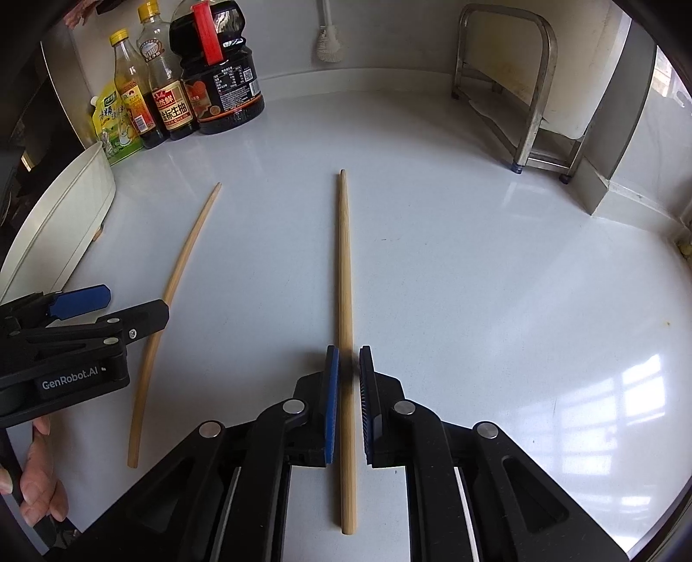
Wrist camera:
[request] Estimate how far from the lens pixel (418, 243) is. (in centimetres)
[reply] 16.3 cm, roughly.
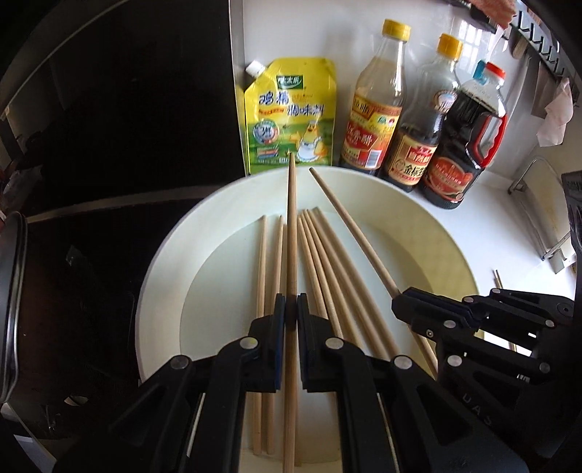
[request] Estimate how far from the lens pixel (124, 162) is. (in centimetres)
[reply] 23.6 cm, roughly.
